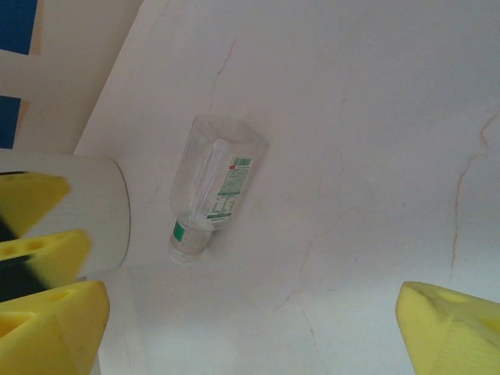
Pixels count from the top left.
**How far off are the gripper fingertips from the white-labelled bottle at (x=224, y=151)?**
approx 0.182 metres

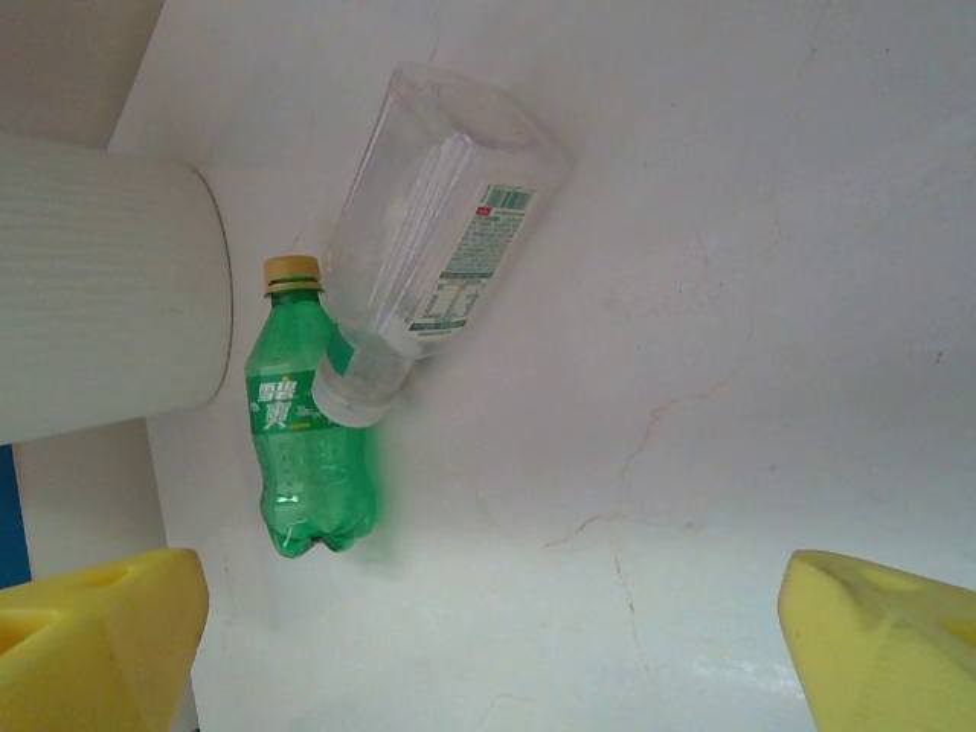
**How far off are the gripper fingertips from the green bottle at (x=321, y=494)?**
approx 0.244 metres

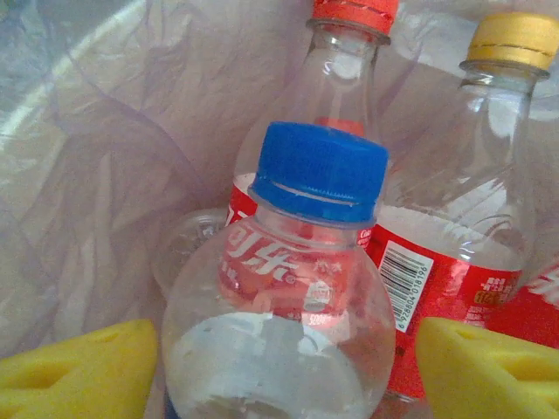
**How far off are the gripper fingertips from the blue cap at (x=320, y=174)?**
approx 0.045 metres

